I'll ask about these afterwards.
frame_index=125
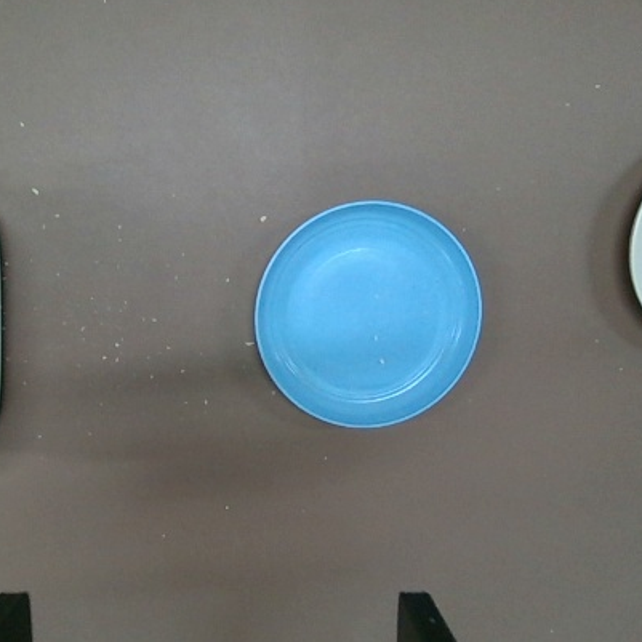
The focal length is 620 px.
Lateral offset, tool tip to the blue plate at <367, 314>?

Close to 10.9 cm to the right.

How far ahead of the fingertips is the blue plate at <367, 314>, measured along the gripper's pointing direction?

I'd say 40.2 cm.

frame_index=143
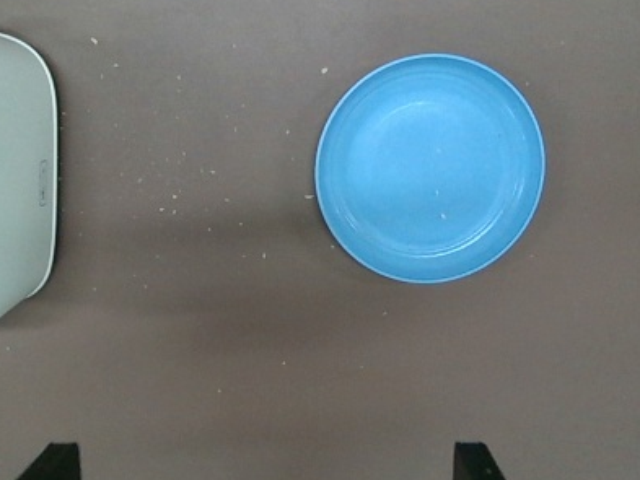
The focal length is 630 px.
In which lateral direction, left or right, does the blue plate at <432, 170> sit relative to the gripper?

For the blue plate at <432, 170>, it's right.

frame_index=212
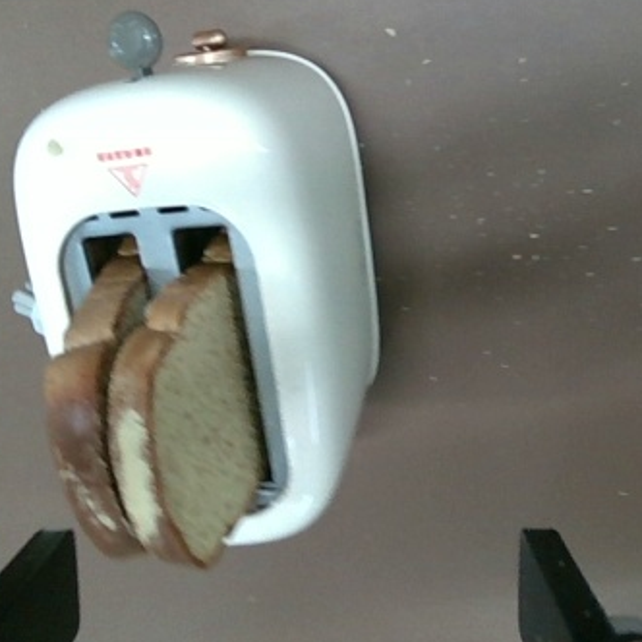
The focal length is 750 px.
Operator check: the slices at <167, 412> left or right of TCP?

Confirmed: left.

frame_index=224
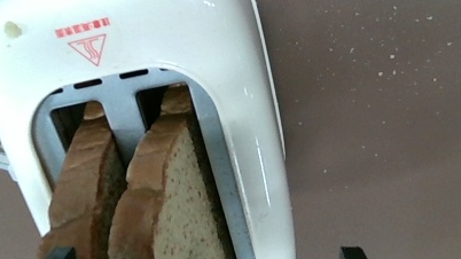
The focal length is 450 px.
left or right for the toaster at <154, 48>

Left, as far as I can tell.

